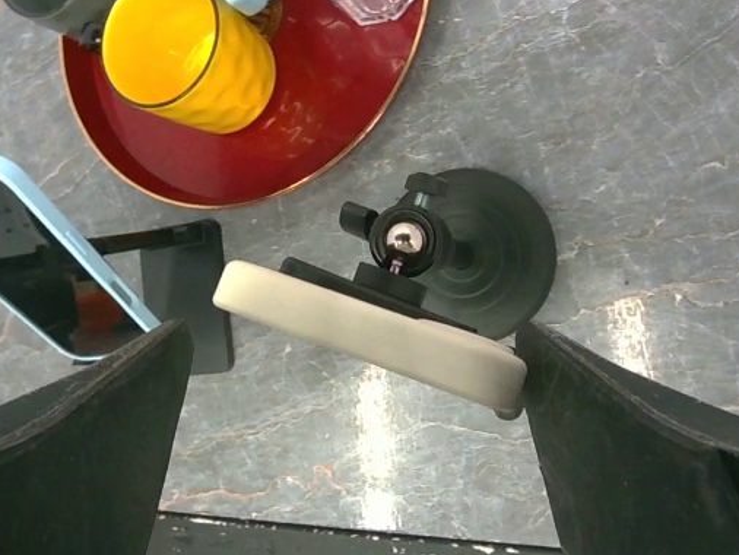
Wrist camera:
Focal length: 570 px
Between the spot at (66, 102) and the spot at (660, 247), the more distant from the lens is the spot at (66, 102).
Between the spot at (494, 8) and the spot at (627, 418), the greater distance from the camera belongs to the spot at (494, 8).
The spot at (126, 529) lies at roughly 110 millimeters from the camera.
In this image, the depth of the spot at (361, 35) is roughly 392 millimeters.
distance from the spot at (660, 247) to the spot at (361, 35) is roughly 240 millimeters
